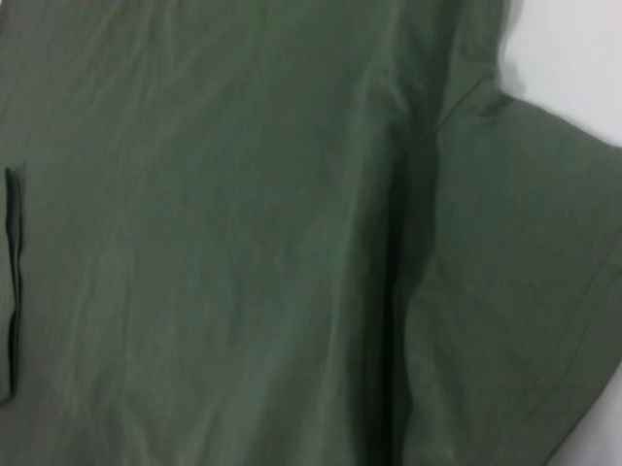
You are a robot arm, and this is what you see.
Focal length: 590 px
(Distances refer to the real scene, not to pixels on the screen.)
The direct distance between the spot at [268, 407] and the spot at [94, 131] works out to 25.5 centimeters.
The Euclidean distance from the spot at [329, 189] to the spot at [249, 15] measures 14.1 centimeters.
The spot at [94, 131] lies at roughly 41.4 centimeters from the camera.
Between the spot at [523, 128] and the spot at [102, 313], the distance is 25.2 centimeters.
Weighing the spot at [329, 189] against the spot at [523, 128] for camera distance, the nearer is the spot at [523, 128].
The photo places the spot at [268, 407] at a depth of 25.4 centimeters.
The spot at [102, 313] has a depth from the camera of 34.7 centimeters.
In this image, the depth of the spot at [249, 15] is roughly 34.9 centimeters.
